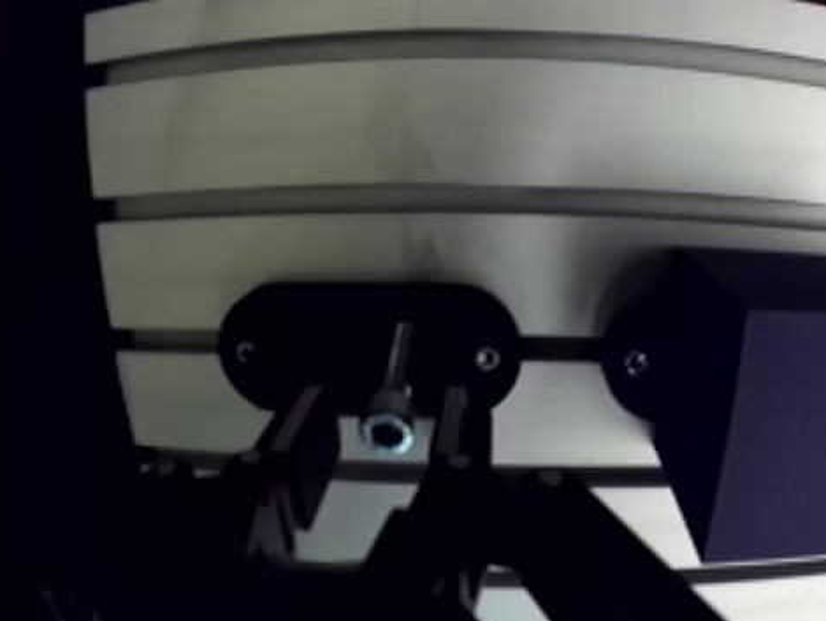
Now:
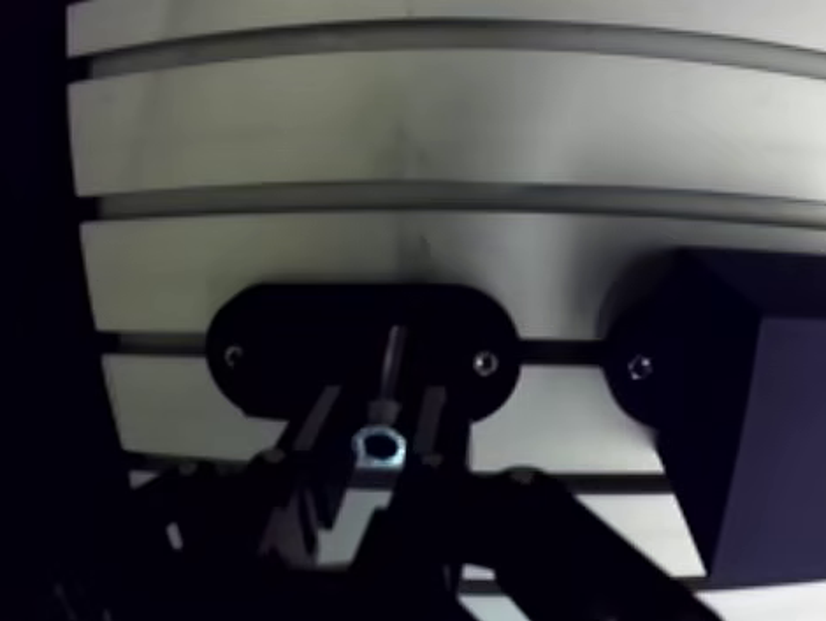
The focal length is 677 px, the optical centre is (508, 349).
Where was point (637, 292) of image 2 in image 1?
[633, 291]
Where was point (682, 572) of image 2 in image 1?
[681, 565]
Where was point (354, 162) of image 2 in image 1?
[362, 166]
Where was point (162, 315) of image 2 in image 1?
[176, 313]
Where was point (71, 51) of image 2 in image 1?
[88, 58]
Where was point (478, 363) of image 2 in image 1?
[481, 358]
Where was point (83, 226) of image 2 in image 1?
[99, 226]
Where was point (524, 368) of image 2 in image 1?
[525, 364]
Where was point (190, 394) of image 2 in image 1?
[202, 390]
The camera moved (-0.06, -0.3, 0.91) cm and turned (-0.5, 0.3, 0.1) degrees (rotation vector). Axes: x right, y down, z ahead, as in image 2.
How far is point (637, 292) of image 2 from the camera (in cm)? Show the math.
In image 1: (633, 291)
Lens distortion: small
With the camera's turn undone = (633, 291) rotated by (0.5, -0.3, -0.1) degrees = (629, 285)
Shift in x = 629 - 637 = -8 px, too small to triangulate
Depth ≈ 21.4 cm
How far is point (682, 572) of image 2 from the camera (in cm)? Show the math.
In image 1: (681, 565)
Lens distortion: too large to triangulate
Depth ≈ 25.4 cm
